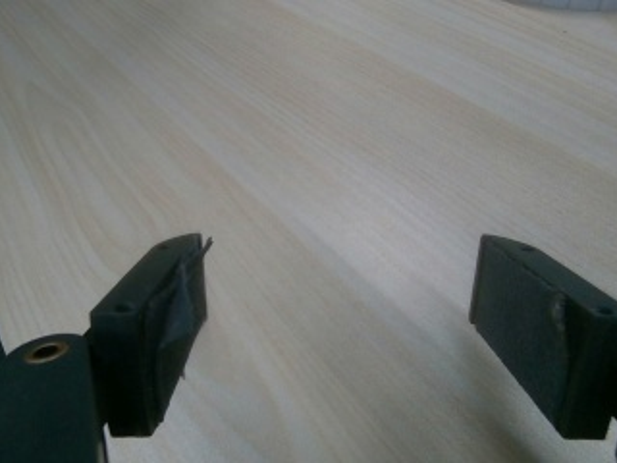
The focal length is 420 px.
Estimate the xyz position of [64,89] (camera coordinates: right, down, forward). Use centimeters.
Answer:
(-13.3, -7.7, 22.4)

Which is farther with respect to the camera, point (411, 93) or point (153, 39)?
point (153, 39)

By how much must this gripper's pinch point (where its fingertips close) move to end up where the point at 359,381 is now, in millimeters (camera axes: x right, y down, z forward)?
(8, 35, 10)

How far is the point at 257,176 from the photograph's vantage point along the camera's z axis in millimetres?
163

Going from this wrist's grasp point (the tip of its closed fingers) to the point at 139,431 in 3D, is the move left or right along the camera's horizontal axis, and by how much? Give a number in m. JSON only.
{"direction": "left", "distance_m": 0.036}

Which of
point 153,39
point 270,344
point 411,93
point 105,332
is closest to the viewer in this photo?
point 105,332

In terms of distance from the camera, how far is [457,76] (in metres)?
0.16

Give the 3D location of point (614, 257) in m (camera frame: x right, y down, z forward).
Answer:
(0.086, 0.007, 0.119)

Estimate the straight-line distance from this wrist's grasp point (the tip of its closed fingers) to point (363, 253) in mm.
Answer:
29

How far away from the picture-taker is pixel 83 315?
15.7 cm

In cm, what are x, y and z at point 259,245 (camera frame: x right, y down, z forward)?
(-1.8, 0.5, 15.0)

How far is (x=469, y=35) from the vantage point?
16.5 centimetres

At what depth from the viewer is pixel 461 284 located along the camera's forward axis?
0.415 ft

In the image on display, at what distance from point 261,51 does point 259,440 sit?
0.530 feet

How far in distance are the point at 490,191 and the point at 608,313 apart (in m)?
0.08

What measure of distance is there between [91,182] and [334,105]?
0.375ft

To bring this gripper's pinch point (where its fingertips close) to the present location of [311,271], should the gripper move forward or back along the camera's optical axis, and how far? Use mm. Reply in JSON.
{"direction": "forward", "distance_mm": 28}

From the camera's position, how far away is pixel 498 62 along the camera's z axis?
0.514ft

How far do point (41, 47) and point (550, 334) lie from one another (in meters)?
0.30

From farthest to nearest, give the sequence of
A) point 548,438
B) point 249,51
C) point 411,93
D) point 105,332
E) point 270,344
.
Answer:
point 249,51
point 411,93
point 270,344
point 548,438
point 105,332

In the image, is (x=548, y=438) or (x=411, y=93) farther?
(x=411, y=93)

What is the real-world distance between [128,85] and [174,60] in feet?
0.09

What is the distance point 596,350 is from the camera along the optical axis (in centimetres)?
6.4

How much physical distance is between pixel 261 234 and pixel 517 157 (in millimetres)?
91

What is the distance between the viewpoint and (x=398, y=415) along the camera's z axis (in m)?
0.12

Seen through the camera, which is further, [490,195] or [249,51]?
[249,51]

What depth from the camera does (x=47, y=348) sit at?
67 millimetres
